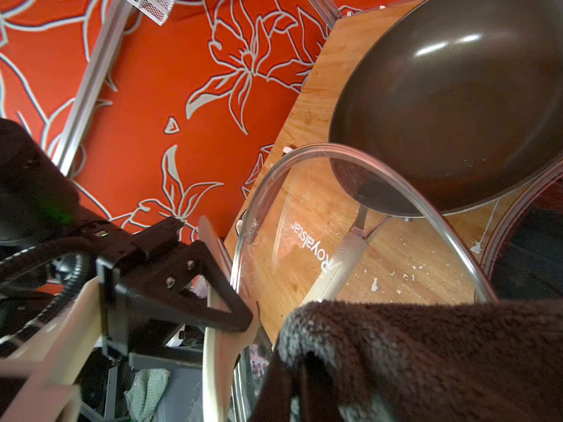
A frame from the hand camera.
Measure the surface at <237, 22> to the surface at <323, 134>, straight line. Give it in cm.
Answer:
35.1 centimeters
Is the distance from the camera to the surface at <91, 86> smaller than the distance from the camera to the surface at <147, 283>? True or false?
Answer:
false
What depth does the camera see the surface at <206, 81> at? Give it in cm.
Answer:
62.3 centimeters
